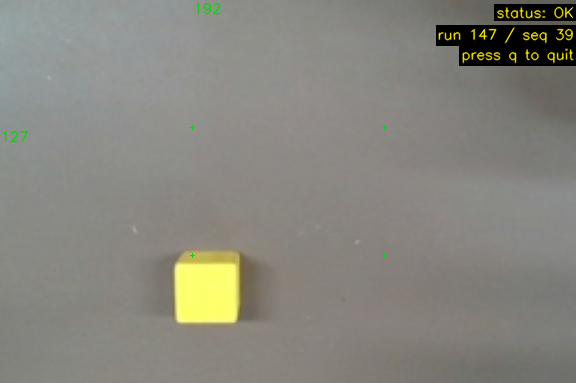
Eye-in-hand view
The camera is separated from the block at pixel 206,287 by 0.52 m.
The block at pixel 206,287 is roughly 0.05 m across.
